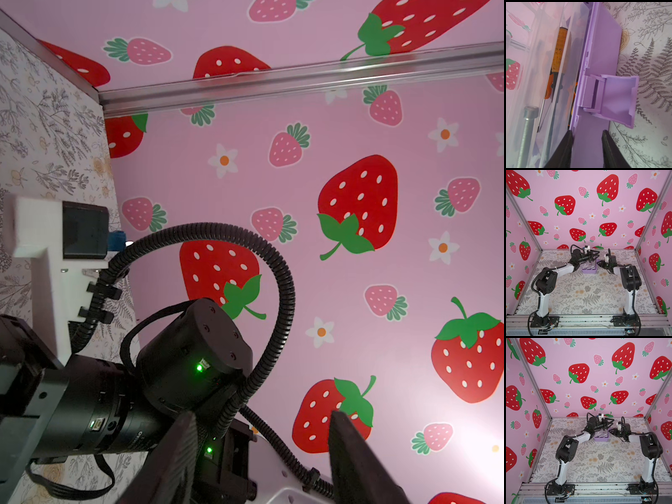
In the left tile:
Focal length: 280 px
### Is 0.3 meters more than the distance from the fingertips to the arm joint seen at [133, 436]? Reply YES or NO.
YES.

